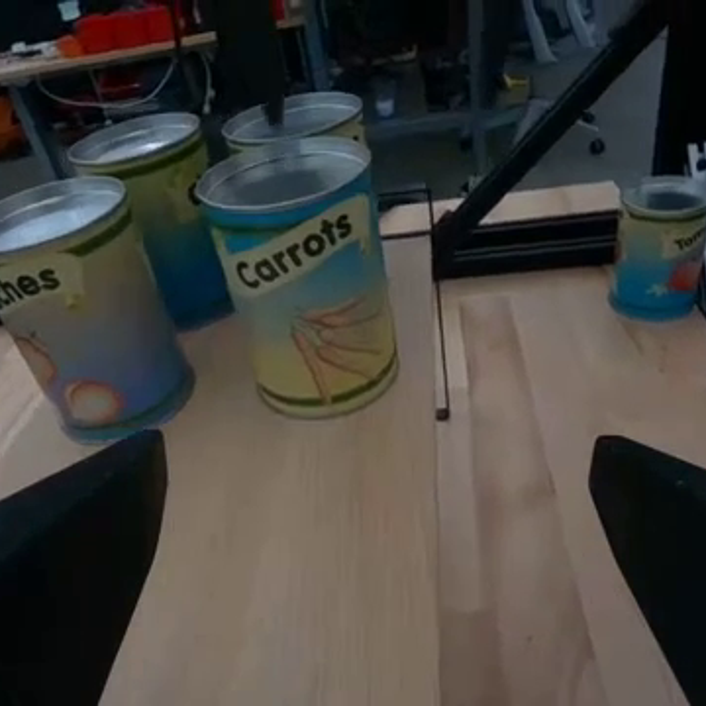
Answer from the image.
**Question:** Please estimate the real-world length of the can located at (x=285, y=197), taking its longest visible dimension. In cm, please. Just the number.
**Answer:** 11.6

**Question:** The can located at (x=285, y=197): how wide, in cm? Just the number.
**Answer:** 6.1

